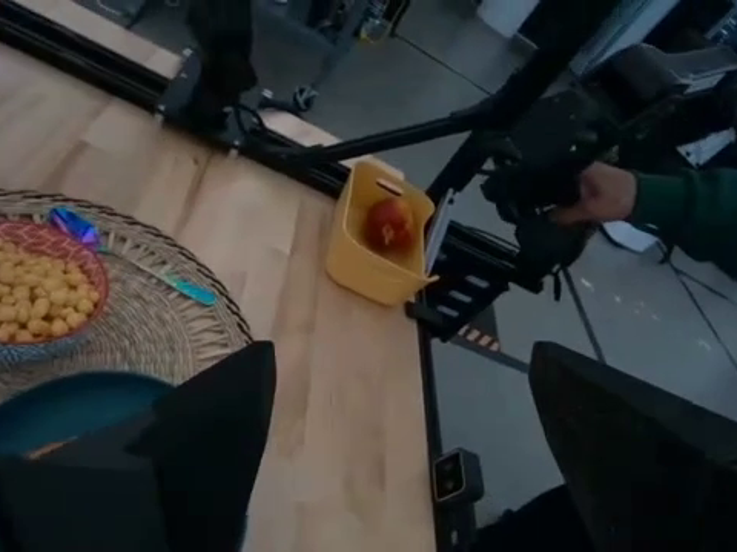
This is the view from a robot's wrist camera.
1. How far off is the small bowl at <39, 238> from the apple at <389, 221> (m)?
The distance is about 0.44 meters.
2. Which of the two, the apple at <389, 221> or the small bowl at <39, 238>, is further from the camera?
It's the apple.
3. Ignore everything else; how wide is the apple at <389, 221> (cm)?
Probably around 7 centimeters.
